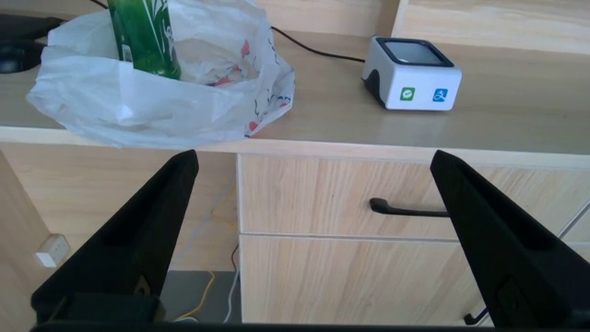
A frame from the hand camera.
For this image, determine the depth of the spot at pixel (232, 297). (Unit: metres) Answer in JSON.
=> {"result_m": 1.098}
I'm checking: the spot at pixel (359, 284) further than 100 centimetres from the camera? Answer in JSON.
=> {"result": false}
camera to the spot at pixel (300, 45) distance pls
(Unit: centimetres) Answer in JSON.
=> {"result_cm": 59.4}
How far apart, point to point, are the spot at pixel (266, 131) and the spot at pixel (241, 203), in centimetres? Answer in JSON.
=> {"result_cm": 10.4}
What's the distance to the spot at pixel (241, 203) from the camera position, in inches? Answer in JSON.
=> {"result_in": 14.5}
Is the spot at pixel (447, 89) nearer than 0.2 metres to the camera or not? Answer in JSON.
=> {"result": false}
